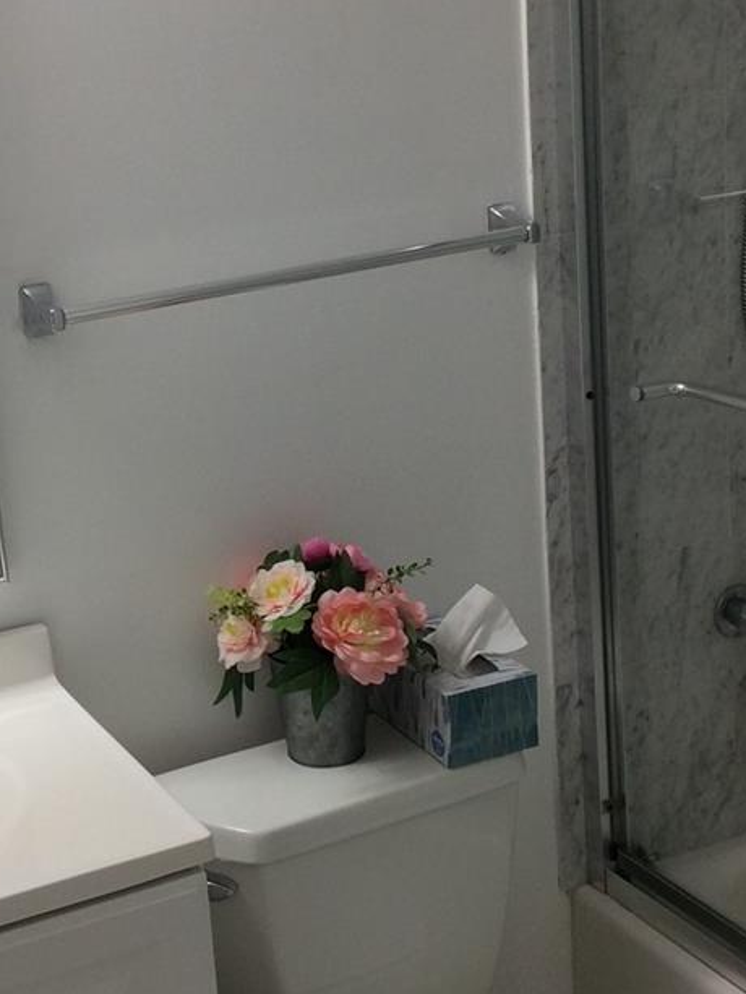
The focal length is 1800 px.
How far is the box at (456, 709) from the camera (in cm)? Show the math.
Endpoints: (373, 709), (539, 697)
Actual size ≈ 20.2 cm
Size in pixels = √((539 − 373)² + (709 − 697)²) = 166 px
Depth = focal length × actual size ÷ size in pixels = 1800 × 20.2 ÷ 166 = 219.0 cm
